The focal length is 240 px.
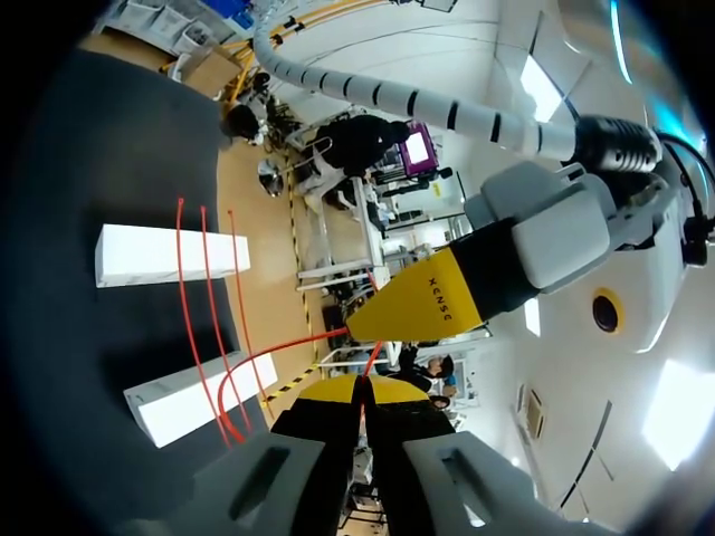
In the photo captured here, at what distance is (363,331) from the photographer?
0.290ft

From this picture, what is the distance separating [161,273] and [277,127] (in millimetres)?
2414

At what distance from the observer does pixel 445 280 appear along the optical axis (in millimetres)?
68

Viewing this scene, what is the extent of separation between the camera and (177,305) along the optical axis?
33.0 centimetres

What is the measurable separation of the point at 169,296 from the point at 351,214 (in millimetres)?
3709

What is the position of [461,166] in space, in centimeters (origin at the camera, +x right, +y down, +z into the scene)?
(242.8, -263.0, 504.3)

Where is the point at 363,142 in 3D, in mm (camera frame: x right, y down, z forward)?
(0, -880, 1411)

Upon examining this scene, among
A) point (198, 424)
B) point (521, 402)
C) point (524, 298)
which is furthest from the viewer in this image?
point (521, 402)

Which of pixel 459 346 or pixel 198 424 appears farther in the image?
pixel 459 346

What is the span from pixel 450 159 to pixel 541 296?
354.1cm

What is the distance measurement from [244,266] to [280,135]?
2.30m

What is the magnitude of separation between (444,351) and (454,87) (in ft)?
15.34

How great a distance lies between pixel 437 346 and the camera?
15.800ft

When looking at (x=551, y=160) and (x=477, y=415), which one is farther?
(x=477, y=415)

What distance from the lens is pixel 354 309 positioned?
3.00 m

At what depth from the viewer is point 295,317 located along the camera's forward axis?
6.309ft

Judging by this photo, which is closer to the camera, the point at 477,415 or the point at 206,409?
the point at 206,409

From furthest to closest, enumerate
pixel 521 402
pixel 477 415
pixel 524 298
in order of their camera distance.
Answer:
1. pixel 477 415
2. pixel 521 402
3. pixel 524 298

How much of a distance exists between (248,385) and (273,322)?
1405mm

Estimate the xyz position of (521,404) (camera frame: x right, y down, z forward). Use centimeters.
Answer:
(285.1, 237.9, 306.2)

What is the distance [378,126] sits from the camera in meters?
1.35

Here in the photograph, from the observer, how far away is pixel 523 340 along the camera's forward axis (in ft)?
10.83

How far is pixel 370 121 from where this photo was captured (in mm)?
1350
